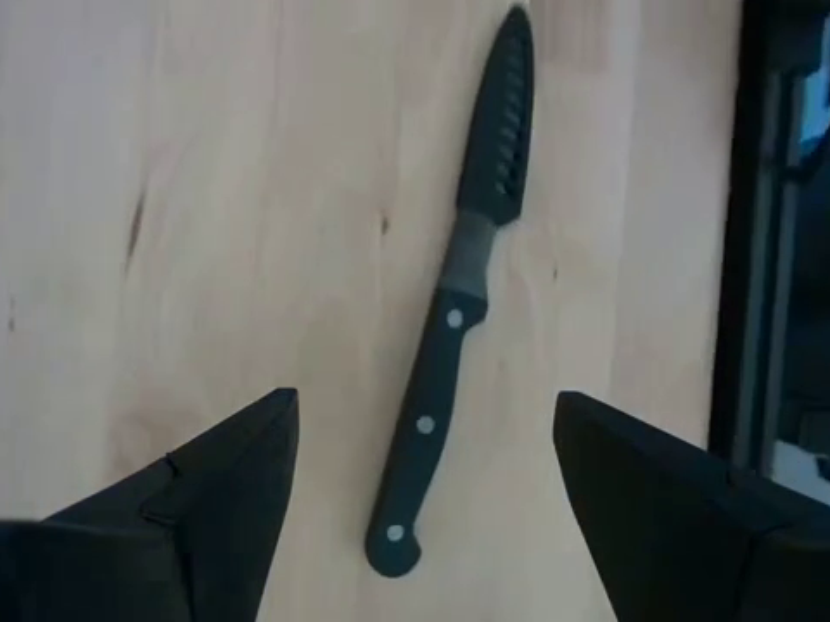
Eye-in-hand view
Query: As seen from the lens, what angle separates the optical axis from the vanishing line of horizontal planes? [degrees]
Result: 77
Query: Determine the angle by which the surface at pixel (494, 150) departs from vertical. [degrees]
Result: 83
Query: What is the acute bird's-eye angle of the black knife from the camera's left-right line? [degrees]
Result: 76
